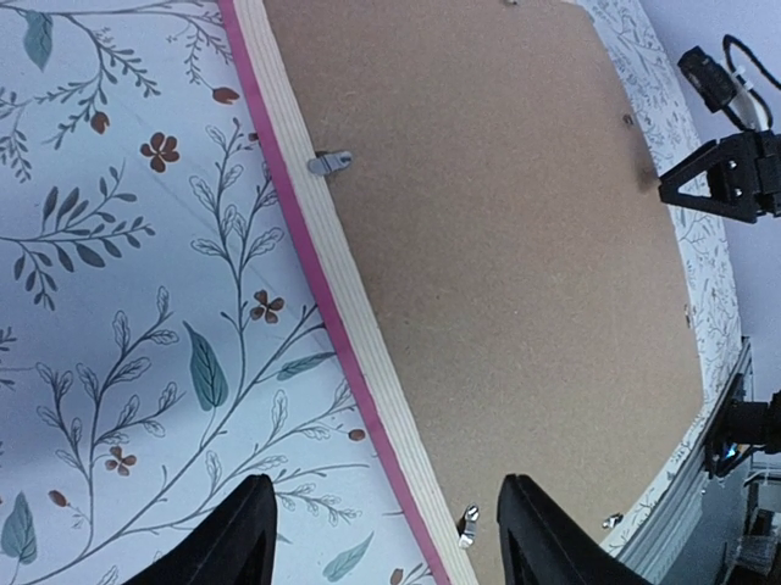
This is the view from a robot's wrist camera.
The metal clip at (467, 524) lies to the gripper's right.
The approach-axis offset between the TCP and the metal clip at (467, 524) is 5.4 cm.
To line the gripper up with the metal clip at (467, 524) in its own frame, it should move 4.1 cm right and 10.3 cm down.
